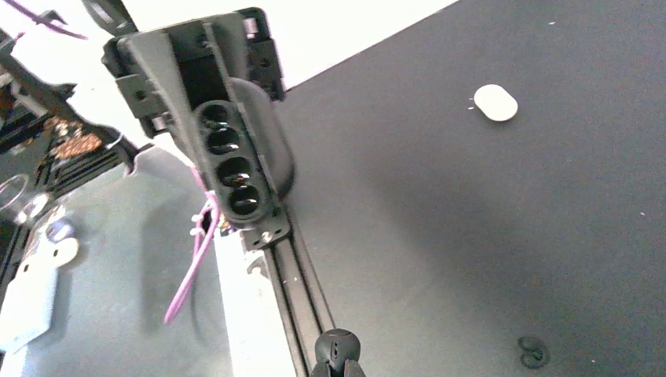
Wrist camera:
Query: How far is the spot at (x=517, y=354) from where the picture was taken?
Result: 31.2 cm
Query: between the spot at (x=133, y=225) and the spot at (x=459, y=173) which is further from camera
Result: The spot at (x=133, y=225)
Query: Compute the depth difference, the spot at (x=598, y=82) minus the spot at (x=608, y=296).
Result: 14.1 cm
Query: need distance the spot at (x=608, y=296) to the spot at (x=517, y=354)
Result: 10.2 cm
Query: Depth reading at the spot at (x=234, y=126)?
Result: 16.1 cm
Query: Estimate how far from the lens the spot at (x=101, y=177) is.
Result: 73.9 cm
